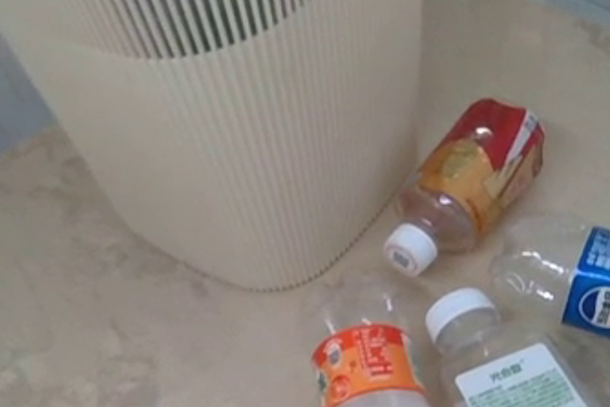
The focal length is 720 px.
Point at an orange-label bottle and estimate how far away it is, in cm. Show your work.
Pixel: (358, 360)
Opposite edges: (317, 375), (410, 354)
Size in pixels = sqrt((410 - 317)^2 + (375 - 354)^2) = 95 px
True size ≈ 5.1 cm
Depth = focal length * true size / size in pixels = 720 * 5.1 / 95 = 38.7 cm
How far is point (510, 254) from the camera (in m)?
0.42
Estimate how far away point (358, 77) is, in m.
0.40
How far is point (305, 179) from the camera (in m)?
0.42
